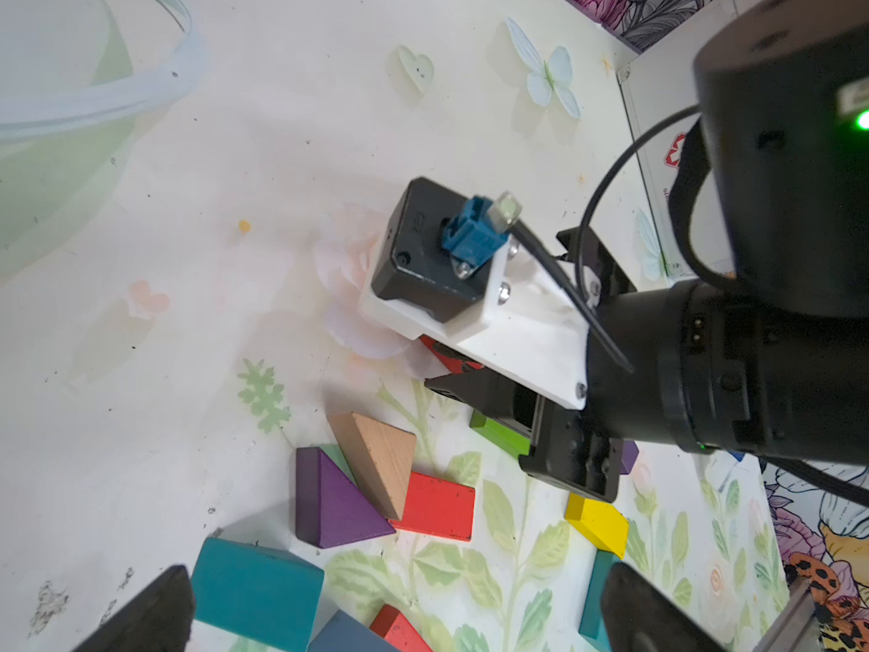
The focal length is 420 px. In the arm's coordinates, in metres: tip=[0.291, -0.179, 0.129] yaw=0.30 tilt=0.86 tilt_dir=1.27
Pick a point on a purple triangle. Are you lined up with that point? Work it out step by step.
Purple triangle: pixel (339, 517)
Spot straight below the gripper: (256, 517)
Error right in the picture ~ 0.029 m
Error up in the picture ~ 0.002 m
Picture right, in the arm's axes = (cos(yaw), sin(yaw)) = (cos(0.30), sin(0.30)) = (0.955, 0.296)
Picture up, in the arm's axes = (-sin(yaw), cos(yaw)) = (-0.296, 0.955)
Move = error right * picture right + error up * picture up = 0.029 * (0.955, 0.296) + 0.002 * (-0.296, 0.955) = (0.027, 0.010) m
Goal = tip + move = (0.291, -0.179) + (0.027, 0.010) = (0.318, -0.169) m
Distance to move = sqrt(0.027**2 + 0.010**2) = 0.029 m
Lined up (within 0.02 m)? 0.029 >= 0.02, so no
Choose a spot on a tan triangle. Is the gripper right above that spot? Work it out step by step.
Tan triangle: pixel (380, 447)
Spot straight below the gripper: (256, 517)
Error right in the picture ~ 0.051 m
Error up in the picture ~ 0.030 m
Picture right, in the arm's axes = (cos(yaw), sin(yaw)) = (cos(0.30), sin(0.30)) = (0.955, 0.296)
Picture up, in the arm's axes = (-sin(yaw), cos(yaw)) = (-0.296, 0.955)
Move = error right * picture right + error up * picture up = 0.051 * (0.955, 0.296) + 0.030 * (-0.296, 0.955) = (0.040, 0.044) m
Goal = tip + move = (0.291, -0.179) + (0.040, 0.044) = (0.331, -0.135) m
Distance to move = sqrt(0.040**2 + 0.044**2) = 0.059 m
Lined up (within 0.02 m)? 0.059 >= 0.02, so no
